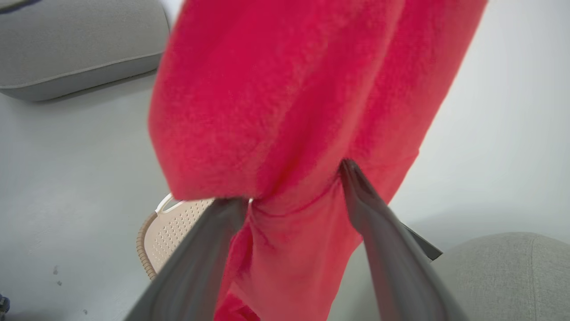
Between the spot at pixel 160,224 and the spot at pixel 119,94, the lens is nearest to the spot at pixel 160,224.
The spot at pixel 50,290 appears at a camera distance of 411 mm.
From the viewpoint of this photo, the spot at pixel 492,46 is 335 mm away.
